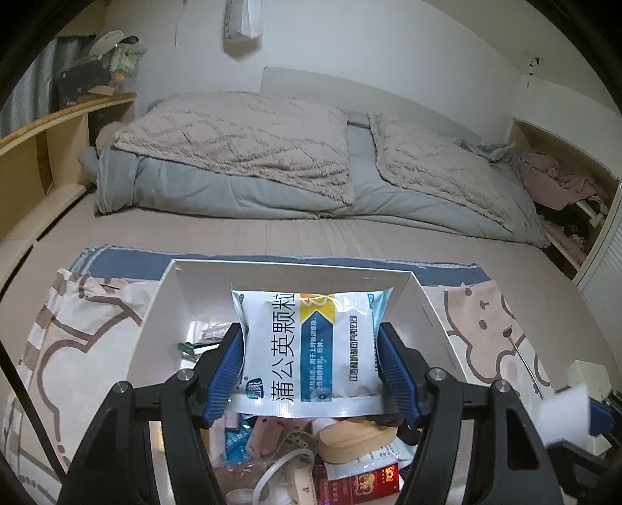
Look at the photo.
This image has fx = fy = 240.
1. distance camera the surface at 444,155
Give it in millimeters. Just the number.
710
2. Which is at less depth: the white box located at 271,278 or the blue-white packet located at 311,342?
blue-white packet
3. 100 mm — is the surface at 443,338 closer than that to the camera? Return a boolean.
False
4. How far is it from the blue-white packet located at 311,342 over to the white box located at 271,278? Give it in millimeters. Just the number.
181
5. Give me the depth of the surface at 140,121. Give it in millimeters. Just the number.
455
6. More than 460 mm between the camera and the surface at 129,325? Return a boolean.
False
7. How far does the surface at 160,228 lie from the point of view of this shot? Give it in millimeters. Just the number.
478
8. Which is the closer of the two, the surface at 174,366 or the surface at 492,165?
surface at 174,366
